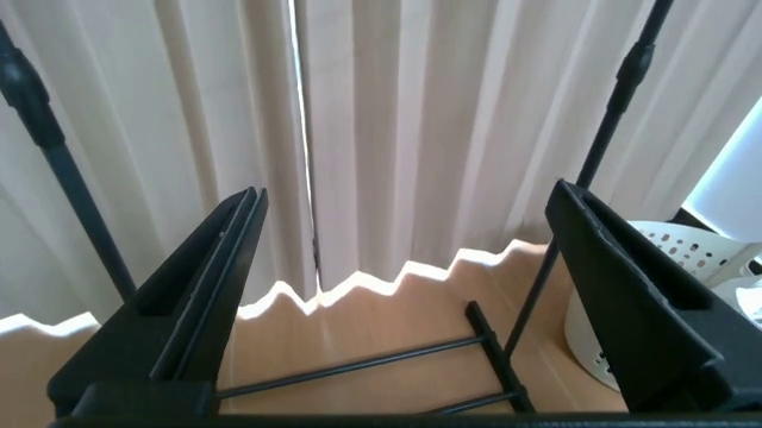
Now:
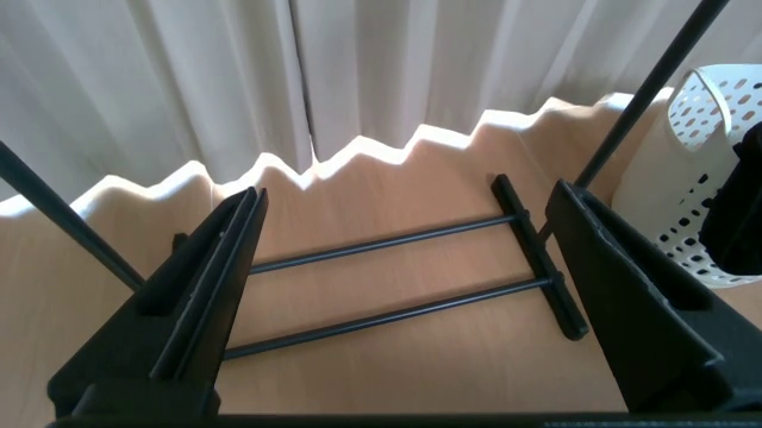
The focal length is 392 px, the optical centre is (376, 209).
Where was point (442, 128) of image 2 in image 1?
[425, 264]
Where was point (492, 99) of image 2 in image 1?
[464, 239]
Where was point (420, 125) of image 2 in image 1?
[407, 261]
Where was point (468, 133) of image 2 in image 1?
[446, 268]
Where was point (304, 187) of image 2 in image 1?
[308, 313]
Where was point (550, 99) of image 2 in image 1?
[513, 241]
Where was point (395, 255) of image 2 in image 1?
[386, 372]
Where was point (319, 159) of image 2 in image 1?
[323, 290]
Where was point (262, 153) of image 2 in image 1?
[277, 281]
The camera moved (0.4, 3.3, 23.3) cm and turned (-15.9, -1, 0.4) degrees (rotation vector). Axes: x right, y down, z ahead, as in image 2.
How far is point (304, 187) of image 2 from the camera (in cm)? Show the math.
Match in image 1: (308, 313)
Lens distortion: small
With the camera's turn undone = (308, 313) rotated by (15.9, 1, -0.4) degrees = (318, 202)
Disparity in y = 202 - 187 = 15 px
Pixels from centre = 202 - 209 = -7 px
Depth = (focal length * move down - pixels from centre * move ahead) / disparity = (392 * 3.3 - (-7) * 23.3) / 15 = (1293.6 - (-163.1)) / 15 = 1456.7 / 15 = 97.1 cm
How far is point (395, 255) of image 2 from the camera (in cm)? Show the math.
Match in image 1: (386, 372)
Lens distortion: small
With the camera's turn undone = (386, 372) rotated by (15.9, 1, -0.4) degrees = (393, 255)
Disparity in x = 393 - 395 = -2 px, too small to triangulate
Depth by eye: about 85.4 cm
